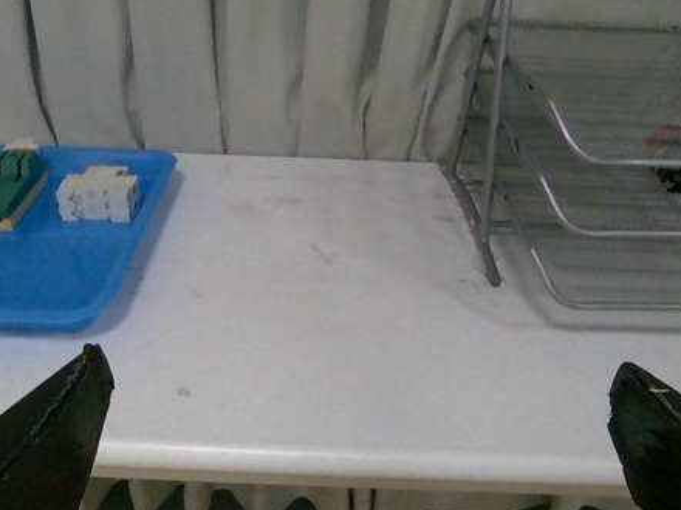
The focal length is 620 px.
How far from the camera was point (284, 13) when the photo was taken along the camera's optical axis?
2.234ft

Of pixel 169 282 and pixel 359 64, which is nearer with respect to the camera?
pixel 169 282

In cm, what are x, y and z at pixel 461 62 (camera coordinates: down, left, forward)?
(-21.8, -13.6, 69.9)

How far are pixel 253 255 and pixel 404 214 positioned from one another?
18.5 cm

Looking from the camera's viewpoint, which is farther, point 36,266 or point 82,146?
point 82,146

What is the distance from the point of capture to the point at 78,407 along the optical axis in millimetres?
86

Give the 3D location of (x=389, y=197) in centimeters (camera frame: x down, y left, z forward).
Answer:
(-6.8, -5.6, 72.2)

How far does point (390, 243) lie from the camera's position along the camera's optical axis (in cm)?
63.7

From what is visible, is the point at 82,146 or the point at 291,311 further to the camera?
the point at 82,146

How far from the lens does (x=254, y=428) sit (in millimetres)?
426

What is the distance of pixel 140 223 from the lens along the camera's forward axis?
60.5cm

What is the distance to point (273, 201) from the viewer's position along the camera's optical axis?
0.698m

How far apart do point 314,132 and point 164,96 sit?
0.187 meters

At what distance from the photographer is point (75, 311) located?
1.575 ft

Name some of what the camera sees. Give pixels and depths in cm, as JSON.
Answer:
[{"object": "green-and-cream component", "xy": [6, 189], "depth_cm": 63.7}, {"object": "white blocky component", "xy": [98, 195], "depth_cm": 63.3}]

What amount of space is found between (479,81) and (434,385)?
37.7 cm

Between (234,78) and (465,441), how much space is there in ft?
1.608

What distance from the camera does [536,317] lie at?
551 millimetres
